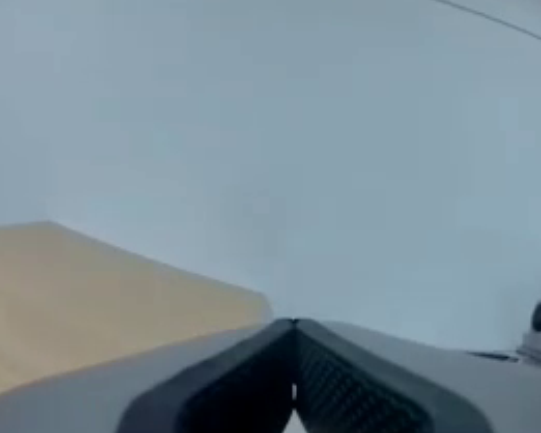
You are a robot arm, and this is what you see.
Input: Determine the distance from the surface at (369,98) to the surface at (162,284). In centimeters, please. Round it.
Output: 98 cm
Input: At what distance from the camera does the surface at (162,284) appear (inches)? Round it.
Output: 39 in
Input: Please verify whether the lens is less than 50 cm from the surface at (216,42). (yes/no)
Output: no
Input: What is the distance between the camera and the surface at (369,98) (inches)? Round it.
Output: 42 in
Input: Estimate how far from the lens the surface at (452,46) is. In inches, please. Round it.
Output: 40 in
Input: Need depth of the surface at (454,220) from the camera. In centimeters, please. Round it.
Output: 110 cm
